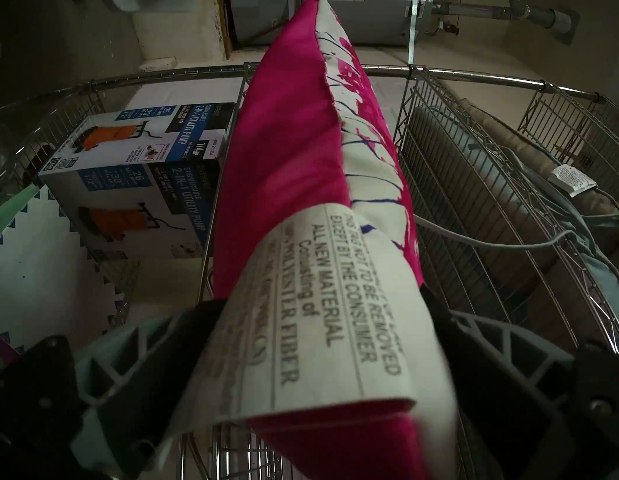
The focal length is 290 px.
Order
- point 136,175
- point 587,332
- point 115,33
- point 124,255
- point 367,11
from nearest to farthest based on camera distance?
point 587,332 → point 136,175 → point 124,255 → point 115,33 → point 367,11

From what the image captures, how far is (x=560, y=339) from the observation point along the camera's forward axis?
0.281 m

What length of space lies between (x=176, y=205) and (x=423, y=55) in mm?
2338

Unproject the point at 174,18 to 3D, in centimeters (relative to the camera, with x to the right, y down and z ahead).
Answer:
(-86.0, -137.9, 154.7)

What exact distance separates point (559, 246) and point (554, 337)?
0.382ft

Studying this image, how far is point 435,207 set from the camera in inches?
22.41

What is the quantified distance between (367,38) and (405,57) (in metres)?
0.320

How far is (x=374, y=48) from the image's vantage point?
2032 millimetres

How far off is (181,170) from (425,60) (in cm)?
223.1

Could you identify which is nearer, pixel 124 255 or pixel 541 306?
pixel 541 306

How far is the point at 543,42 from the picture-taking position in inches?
72.54

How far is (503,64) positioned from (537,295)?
264.2 cm

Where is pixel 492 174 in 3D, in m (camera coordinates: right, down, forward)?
(0.274, -0.098, 0.393)

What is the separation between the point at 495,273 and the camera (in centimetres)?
40.9

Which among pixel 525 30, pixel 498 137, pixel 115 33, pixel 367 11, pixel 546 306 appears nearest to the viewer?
pixel 546 306

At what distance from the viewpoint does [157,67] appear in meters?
1.693

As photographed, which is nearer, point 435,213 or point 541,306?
point 541,306

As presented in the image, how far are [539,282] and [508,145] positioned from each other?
0.278 meters

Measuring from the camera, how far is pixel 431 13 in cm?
193.5

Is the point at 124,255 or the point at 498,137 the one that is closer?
the point at 498,137

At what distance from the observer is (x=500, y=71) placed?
75.48 inches

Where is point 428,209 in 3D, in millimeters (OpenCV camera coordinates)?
(259, -67, 599)

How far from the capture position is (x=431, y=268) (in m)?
0.600
